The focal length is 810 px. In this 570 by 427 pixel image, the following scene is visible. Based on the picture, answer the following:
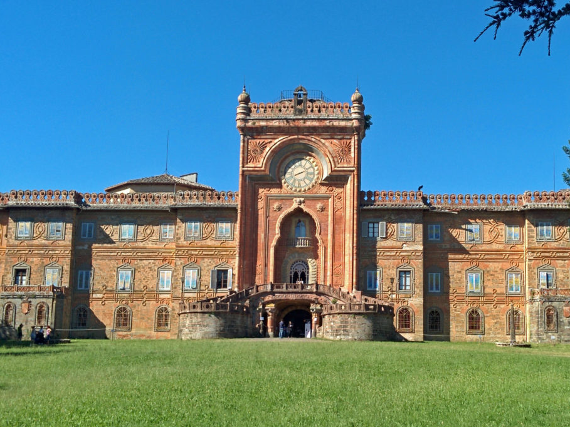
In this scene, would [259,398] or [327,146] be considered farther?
[327,146]

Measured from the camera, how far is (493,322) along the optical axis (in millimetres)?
52661

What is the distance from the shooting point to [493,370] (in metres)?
24.2

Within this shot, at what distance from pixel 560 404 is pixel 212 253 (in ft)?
124

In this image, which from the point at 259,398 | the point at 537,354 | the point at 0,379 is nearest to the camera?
the point at 259,398

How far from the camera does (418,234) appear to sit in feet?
174

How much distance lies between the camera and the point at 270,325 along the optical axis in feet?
156

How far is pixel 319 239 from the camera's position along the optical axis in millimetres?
52340

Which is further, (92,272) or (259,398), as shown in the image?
(92,272)

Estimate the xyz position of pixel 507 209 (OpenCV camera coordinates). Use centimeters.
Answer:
(1462, -27, 5307)

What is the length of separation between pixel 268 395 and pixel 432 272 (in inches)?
1420

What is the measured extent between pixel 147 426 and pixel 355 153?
3863 cm

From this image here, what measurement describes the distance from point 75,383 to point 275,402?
5.92 m

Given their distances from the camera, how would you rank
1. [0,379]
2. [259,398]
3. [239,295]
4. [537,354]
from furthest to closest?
[239,295], [537,354], [0,379], [259,398]

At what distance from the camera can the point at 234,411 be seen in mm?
17049

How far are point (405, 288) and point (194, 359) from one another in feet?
90.4

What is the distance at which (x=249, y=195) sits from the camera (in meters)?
53.1

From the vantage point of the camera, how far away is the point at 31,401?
17902 mm

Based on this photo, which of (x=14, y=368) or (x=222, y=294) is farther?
(x=222, y=294)

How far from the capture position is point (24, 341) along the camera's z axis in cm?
4171

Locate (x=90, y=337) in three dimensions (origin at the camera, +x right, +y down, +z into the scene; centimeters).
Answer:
(-1291, 827, 5371)

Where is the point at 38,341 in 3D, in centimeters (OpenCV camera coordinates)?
(-1129, 587, 3705)

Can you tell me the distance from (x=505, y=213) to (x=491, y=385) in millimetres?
34258
